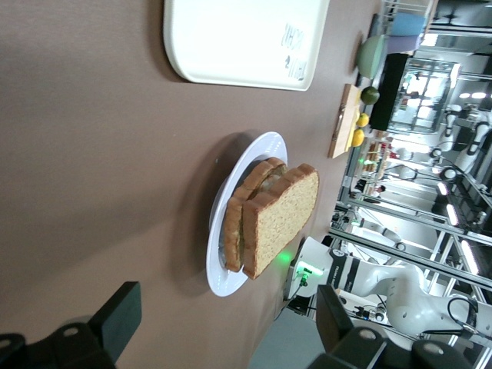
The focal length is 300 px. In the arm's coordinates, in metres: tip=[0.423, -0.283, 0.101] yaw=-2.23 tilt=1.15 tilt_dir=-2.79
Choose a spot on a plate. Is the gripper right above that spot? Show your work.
Plate: pixel (224, 282)
Where the gripper would land: (93, 237)
Error right in the image ≈ 0.113 m
Error up in the image ≈ -0.163 m
Image right, in the arm's axes = (cos(yaw), sin(yaw)) = (cos(-2.23), sin(-2.23)) = (-0.612, -0.790)
Image up, in the arm's axes = (-sin(yaw), cos(yaw)) = (0.790, -0.612)
Move = error right · image right + error up · image up = 0.113 · (-0.612, -0.790) + (-0.163) · (0.790, -0.612) = (-0.198, 0.010) m
Target = tip + move = (0.423, -0.283) + (-0.198, 0.010) = (0.225, -0.273) m
Distance to move = √((-0.198)² + 0.010²) = 0.198 m
Lined up (within 0.02 m)? 0.198 ≥ 0.02, so no
